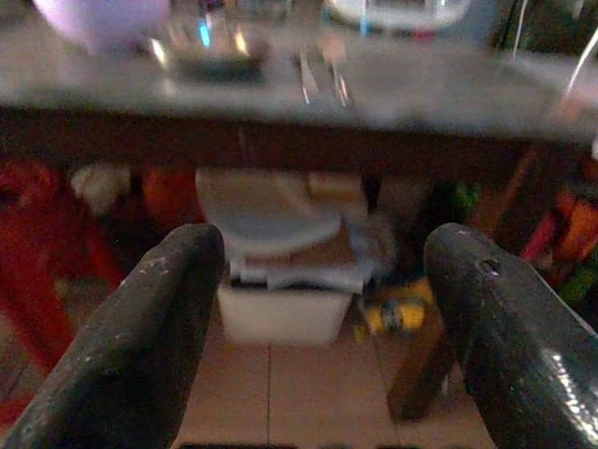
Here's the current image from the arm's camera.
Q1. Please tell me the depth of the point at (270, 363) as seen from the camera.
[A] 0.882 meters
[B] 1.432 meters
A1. A

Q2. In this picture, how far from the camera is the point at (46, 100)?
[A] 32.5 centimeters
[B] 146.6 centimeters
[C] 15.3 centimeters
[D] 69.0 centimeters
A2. A

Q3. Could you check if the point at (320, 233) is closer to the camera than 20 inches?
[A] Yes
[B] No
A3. B

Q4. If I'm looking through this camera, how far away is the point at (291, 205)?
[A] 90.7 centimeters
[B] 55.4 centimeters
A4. A

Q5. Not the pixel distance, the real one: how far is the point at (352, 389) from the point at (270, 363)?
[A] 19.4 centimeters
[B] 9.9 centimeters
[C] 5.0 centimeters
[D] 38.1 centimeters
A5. A

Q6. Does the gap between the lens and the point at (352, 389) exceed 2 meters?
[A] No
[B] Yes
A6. A

